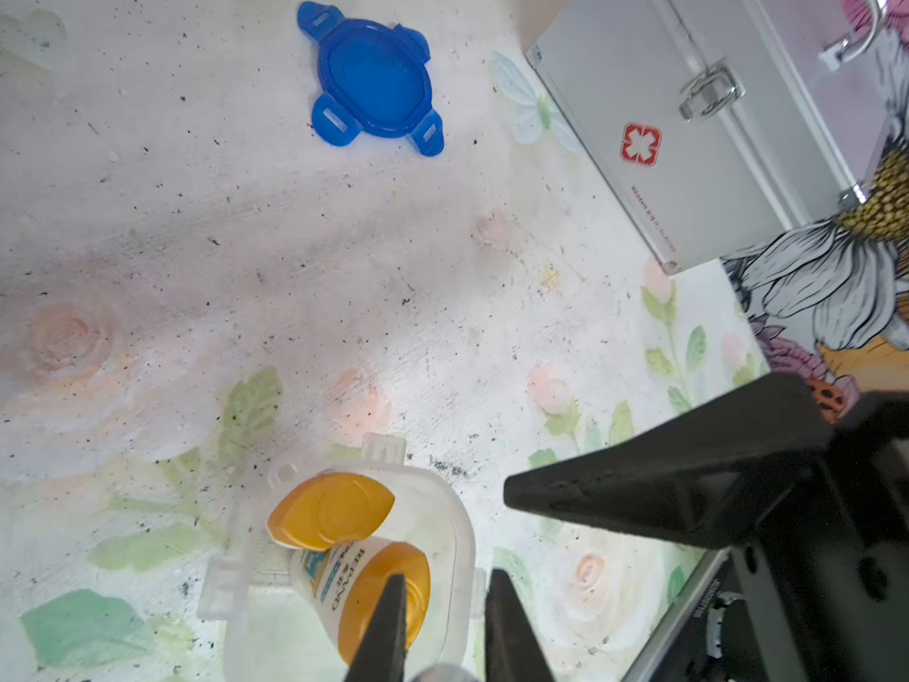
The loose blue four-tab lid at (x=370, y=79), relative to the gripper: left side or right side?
Left
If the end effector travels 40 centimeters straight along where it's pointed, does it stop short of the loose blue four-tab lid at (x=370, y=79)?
No
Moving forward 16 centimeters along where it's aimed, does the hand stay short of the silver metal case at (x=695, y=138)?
Yes
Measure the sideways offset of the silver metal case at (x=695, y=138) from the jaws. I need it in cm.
Right by 20.3 centimeters
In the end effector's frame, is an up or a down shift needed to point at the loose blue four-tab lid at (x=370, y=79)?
Up
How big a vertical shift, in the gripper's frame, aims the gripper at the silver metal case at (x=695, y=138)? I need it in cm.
Up by 6.9 centimeters
